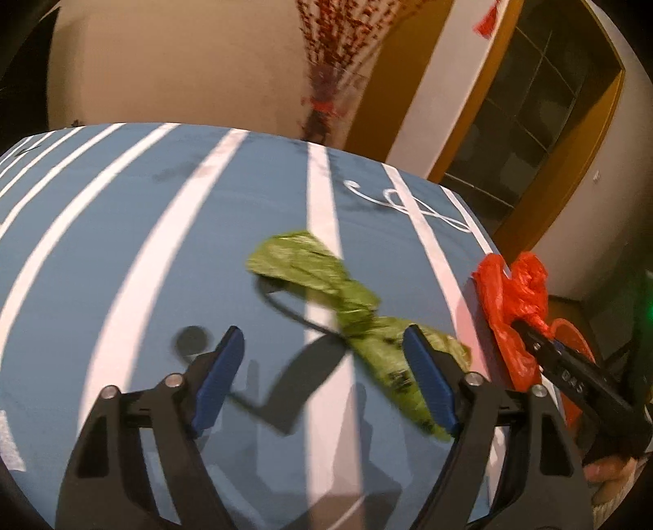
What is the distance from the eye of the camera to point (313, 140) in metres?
0.47

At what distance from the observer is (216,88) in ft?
2.01

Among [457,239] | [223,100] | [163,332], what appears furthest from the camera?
[223,100]

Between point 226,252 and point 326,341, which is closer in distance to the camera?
point 326,341

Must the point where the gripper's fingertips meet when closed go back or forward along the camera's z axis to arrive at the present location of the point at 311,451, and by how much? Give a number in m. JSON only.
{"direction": "back", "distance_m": 0.023}

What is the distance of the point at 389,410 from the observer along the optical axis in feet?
0.45

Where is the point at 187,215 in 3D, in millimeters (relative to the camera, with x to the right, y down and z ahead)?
(-123, -46, 196)

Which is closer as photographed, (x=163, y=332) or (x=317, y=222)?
(x=163, y=332)

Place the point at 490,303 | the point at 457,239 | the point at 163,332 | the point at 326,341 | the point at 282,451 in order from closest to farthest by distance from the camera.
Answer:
the point at 282,451, the point at 163,332, the point at 326,341, the point at 490,303, the point at 457,239

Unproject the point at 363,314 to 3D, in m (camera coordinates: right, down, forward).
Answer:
(0.024, 0.030, 0.153)

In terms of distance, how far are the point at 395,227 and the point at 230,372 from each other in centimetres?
23.8

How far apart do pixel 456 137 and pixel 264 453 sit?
1031mm

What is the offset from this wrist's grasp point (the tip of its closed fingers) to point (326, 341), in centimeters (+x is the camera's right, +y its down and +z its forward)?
(0.1, 1.3, 2.8)

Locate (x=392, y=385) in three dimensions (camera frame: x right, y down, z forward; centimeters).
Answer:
(4.2, 7.4, 13.9)

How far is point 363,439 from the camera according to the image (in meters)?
0.12

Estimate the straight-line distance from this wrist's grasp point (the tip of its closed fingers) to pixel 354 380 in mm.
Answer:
43

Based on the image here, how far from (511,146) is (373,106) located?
1020 mm

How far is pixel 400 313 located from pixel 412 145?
826mm

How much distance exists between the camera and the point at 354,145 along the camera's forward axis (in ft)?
2.64

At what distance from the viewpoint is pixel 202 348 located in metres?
0.13

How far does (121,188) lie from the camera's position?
193mm

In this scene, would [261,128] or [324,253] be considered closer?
[324,253]

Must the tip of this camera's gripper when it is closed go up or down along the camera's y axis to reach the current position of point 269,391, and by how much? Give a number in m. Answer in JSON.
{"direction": "down", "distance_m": 0.035}

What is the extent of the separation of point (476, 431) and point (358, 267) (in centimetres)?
17.3

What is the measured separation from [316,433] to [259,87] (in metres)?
0.88

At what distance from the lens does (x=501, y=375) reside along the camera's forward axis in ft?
0.57

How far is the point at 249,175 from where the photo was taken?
265 millimetres
